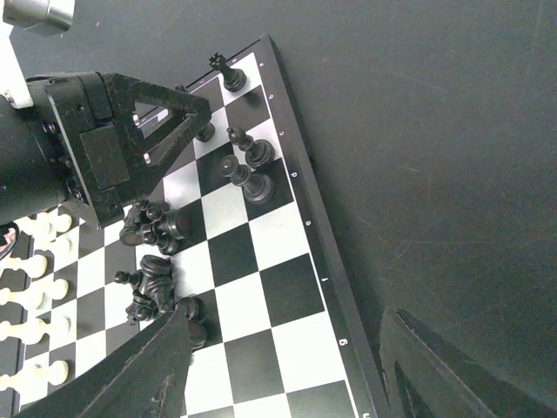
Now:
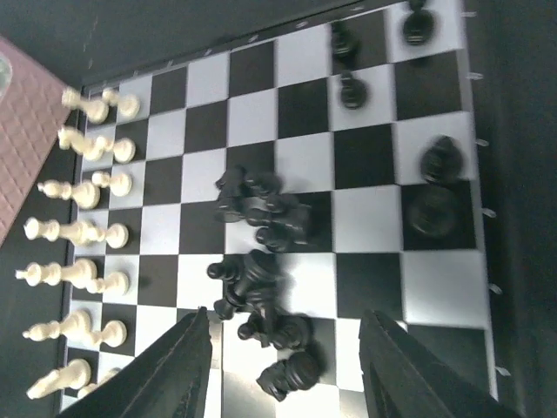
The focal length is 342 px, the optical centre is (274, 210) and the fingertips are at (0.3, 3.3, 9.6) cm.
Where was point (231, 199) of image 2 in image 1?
[133, 225]
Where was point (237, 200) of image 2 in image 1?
[136, 225]
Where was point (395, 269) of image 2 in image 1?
[247, 235]
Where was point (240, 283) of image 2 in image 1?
[142, 283]
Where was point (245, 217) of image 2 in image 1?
[139, 231]
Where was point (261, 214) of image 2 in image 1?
[149, 224]
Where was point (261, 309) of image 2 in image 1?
[155, 294]
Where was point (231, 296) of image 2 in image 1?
[138, 296]
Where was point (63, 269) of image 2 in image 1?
[14, 325]
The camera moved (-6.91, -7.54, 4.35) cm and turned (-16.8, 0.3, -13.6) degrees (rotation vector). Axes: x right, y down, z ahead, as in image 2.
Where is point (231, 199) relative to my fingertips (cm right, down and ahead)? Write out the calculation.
Same point in image 1: (133, 225)
Lens distortion: small
Corrected for the turn = (133, 225) rotated by (16.8, -0.3, 13.6) degrees = (137, 88)
Parallax in y = 88 - 199 = -111 px
Pixels from centre = 88 - 210 = -122 px
Depth = (focal length * move down - pixels from centre * move ahead) / parallax = (342 * (-7.54) - (-122) * 4.35) / (-111) = (-2578.68 - (-530.7)) / (-111) = -2047.98 / (-111) = 18.5 cm
Right of the camera = (x - centre x) * depth / focal length = (231 - 274) * 18.5 / 342 = -2.3 cm
Down from the camera = (y - centre y) * depth / focal length = (199 - 210) * 18.5 / 342 = -0.6 cm
From the fingertips = (right, down, depth) - fingertips = (-2.3, -0.6, 18.5) - (0.3, 3.3, 9.6) = (-2.6, -3.9, 8.9) cm
Between the fingers? no
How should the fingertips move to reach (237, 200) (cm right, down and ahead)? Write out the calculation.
Same point in image 1: (136, 225)
Lens distortion: small
Corrected for the turn = (136, 225) rotated by (16.8, -0.3, 13.6) degrees = (140, 88)
Parallax in y = 88 - 200 = -112 px
Pixels from centre = 88 - 210 = -122 px
Depth = (focal length * move down - pixels from centre * move ahead) / parallax = (342 * (-7.54) - (-122) * 4.35) / (-112) = (-2578.68 - (-530.7)) / (-112) = -2047.98 / (-112) = 18.3 cm
Right of the camera = (x - centre x) * depth / focal length = (237 - 274) * 18.3 / 342 = -2.0 cm
Down from the camera = (y - centre y) * depth / focal length = (200 - 210) * 18.3 / 342 = -0.5 cm
From the fingertips = (right, down, depth) - fingertips = (-2.0, -0.5, 18.3) - (0.3, 3.3, 9.6) = (-2.3, -3.8, 8.7) cm
Between the fingers? no
